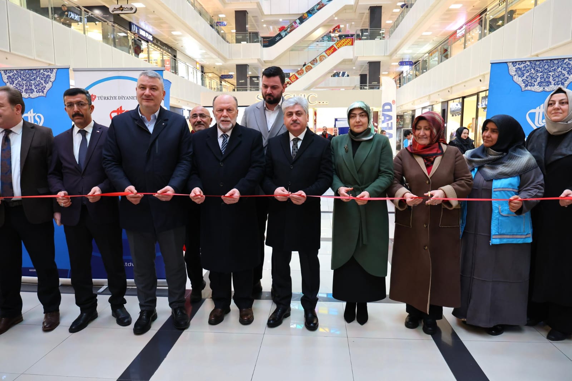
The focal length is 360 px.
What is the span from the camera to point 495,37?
9.88m

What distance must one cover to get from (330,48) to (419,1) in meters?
7.14

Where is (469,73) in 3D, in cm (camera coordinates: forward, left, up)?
(1152, -587, 376)

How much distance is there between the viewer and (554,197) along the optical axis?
271cm

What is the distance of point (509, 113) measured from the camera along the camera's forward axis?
3.93 metres

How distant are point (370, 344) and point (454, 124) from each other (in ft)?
44.9

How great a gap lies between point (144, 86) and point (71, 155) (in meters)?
0.82

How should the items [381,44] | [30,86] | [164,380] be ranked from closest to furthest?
[164,380] → [30,86] → [381,44]

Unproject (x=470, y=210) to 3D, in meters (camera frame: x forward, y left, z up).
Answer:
(2.81, -1.44, -0.16)

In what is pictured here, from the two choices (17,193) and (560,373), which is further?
(17,193)

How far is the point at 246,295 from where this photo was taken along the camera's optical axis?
3068mm

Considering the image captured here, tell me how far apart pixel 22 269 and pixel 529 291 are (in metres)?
4.94

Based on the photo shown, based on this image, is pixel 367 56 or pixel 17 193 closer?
pixel 17 193

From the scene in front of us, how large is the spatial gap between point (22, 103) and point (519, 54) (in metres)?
9.96

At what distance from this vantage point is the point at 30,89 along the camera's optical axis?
3.82 m

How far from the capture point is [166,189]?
265 cm

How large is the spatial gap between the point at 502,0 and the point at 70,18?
10.9 metres

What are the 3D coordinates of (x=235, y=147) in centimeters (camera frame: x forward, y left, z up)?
(287, 40, 34)

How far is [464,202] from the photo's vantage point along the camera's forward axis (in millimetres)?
2822

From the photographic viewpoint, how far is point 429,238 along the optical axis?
2.75m

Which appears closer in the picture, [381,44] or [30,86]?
[30,86]

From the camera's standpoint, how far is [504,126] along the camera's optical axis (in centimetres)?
265

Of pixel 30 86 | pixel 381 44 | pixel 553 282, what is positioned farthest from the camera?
pixel 381 44
